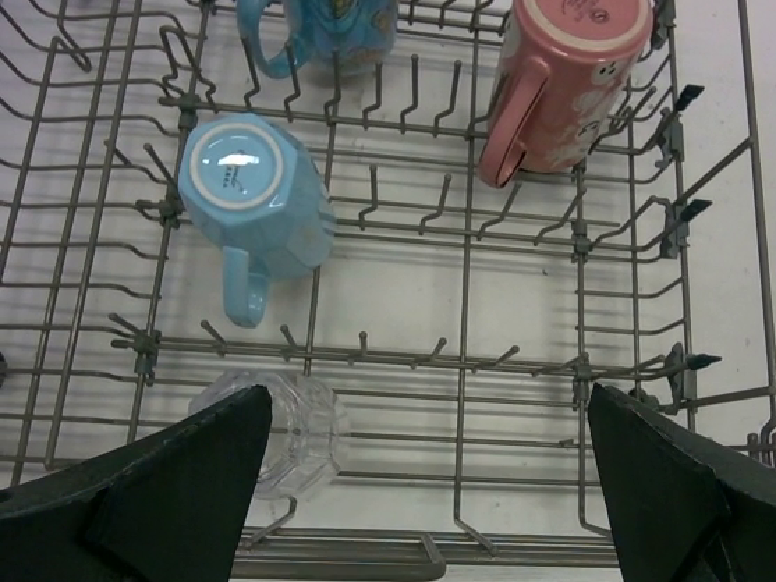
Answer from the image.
Moving the pink mug @ (x=571, y=52) only sideways to close the gap with the blue mug @ (x=357, y=28), does it go left or right?
left
On a mirror-reversed display of this view, which side of the pink mug @ (x=571, y=52) would the light blue cup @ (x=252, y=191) show up on, left or right?
right
Which side edge of the image, left or right, would the light blue cup reach first if pushed sideways along the shortest route out?
left
